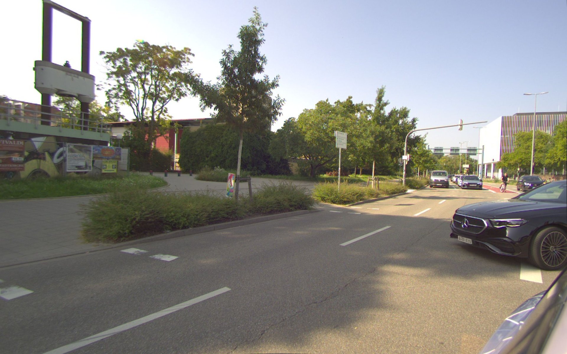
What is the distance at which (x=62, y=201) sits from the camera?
955 centimetres

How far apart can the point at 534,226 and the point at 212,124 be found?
27.3ft

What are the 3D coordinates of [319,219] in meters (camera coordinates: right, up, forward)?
(1.26, -1.37, 9.18)

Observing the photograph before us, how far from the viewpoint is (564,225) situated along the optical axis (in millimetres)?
4767

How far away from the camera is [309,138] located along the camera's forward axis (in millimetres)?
26013

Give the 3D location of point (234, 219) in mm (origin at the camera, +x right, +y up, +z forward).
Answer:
(-1259, -1225, 8232)

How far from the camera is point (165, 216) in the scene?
6.65m

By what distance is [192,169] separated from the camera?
116ft

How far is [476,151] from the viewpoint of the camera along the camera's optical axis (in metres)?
64.1

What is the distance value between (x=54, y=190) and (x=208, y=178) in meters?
12.1

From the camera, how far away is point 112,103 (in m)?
35.0

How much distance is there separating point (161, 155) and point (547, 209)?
139 ft

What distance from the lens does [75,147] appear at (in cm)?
1331

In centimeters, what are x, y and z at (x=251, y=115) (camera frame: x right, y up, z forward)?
(-86, 170, 887)

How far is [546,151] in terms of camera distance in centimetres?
7080

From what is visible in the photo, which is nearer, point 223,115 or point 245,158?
point 223,115

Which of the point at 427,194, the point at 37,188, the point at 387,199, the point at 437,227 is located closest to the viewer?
the point at 437,227

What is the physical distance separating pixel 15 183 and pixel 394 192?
818 inches

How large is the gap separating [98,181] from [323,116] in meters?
20.3

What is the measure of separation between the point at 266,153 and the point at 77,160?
24.4 metres

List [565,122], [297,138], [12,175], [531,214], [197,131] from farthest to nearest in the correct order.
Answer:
[565,122], [197,131], [297,138], [12,175], [531,214]

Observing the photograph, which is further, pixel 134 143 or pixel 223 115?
pixel 134 143

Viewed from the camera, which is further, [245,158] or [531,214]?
[245,158]
